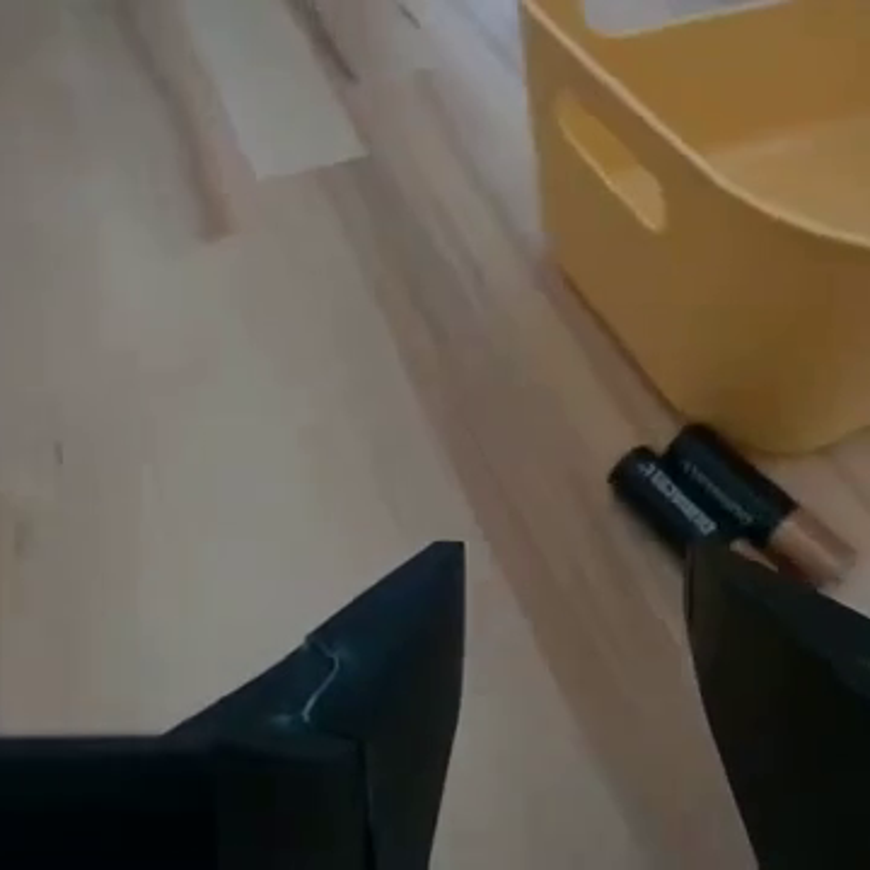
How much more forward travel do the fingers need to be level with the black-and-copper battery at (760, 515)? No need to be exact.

It's 6 cm.

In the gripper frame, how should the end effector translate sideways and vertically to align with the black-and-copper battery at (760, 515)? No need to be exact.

It's 5 cm right and 2 cm down in the gripper's frame.

